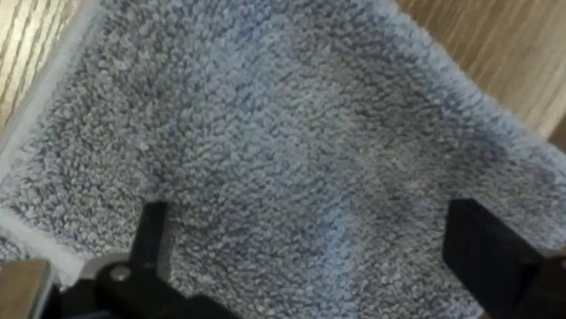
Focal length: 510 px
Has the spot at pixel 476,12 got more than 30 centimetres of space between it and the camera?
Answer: Nope.
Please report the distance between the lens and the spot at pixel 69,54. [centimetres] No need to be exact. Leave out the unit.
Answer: 15
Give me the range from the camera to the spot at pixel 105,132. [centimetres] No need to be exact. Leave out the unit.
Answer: 16
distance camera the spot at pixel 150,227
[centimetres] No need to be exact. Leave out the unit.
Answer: 13
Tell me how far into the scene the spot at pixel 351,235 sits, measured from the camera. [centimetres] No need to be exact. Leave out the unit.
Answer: 18
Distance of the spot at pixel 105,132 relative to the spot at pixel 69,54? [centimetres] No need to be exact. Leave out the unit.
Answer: 3
